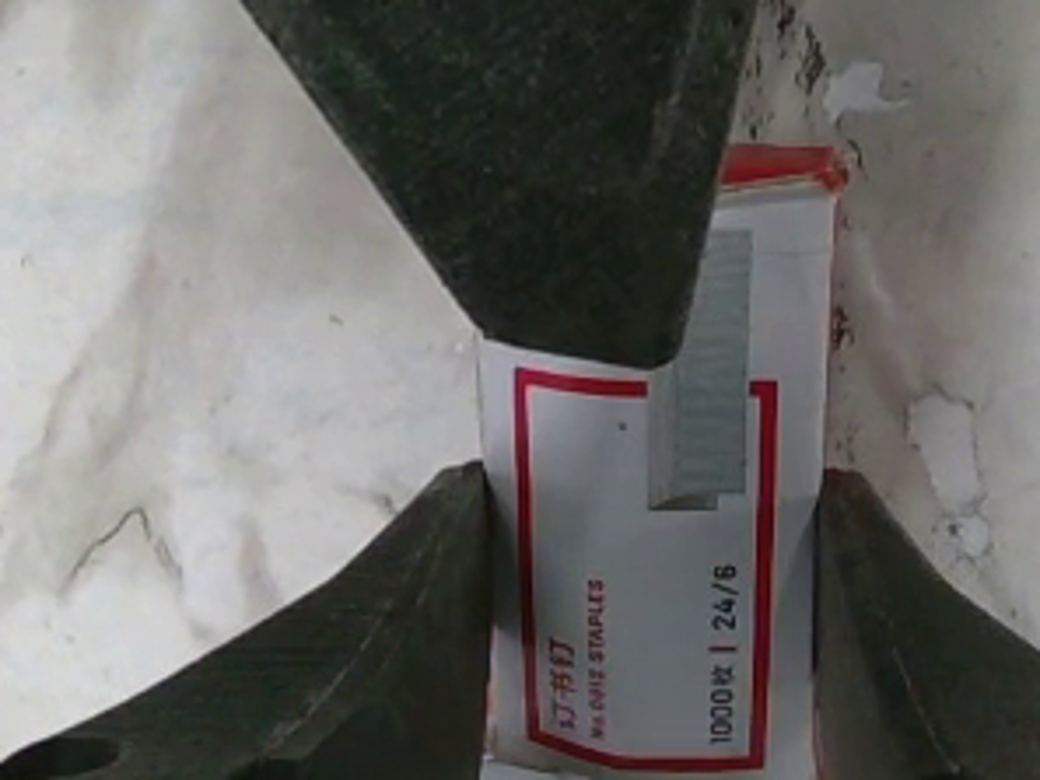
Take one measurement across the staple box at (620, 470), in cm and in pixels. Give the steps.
True span ≈ 3.4 cm
Edge pixels: (485, 464), (821, 481)
Apparent span = √((821 - 485)² + (481 - 464)²) = 336 px
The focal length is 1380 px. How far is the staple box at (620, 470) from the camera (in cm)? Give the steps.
Distance from the camera = focal length · true span / apparent span = 1380 · 3.4 / 336 = 14.0 cm
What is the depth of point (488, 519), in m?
0.140
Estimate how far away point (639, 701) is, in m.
0.142
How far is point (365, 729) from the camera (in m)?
0.087
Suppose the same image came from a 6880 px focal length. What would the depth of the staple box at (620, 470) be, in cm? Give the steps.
Distance from the camera = focal length · true span / apparent span = 6880 · 3.4 / 336 = 69.6 cm
